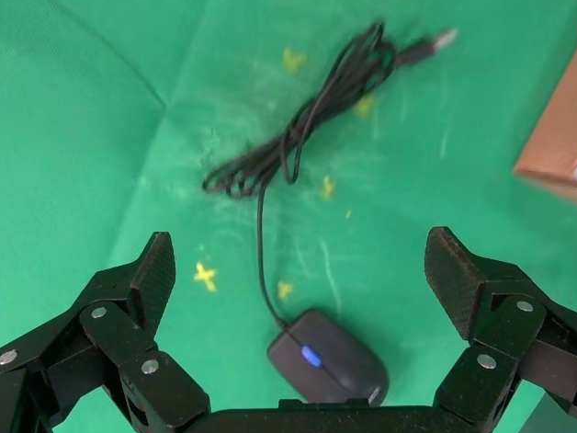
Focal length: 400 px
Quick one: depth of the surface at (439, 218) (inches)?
Approximately 12.2 inches.
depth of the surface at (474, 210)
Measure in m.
About 0.317 meters.
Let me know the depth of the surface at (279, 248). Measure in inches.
About 10.9 inches.
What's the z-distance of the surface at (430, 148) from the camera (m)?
The camera is 0.287 meters from the surface at (430, 148).
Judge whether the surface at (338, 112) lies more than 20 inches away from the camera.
no
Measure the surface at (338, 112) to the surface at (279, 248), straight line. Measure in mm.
Roughly 97 millimeters in a straight line.
